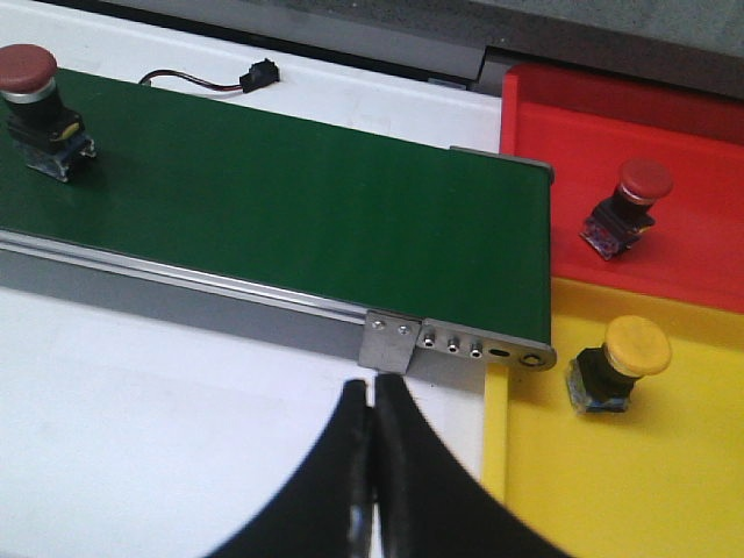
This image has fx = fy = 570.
Question: If the yellow button at [639, 351] were pushed toward the right edge of the photo, would it get horizontally farther from the red button at [27, 64]?
Answer: Yes.

Question: If the robot kept only the right half of the image, would the red button at [27, 64] still be visible?
Answer: No.

Question: If the gripper sweeps from the far right of the camera view to the far left, does it pass the yellow button at [639, 351] after or before passing its current position?
Answer: Before.

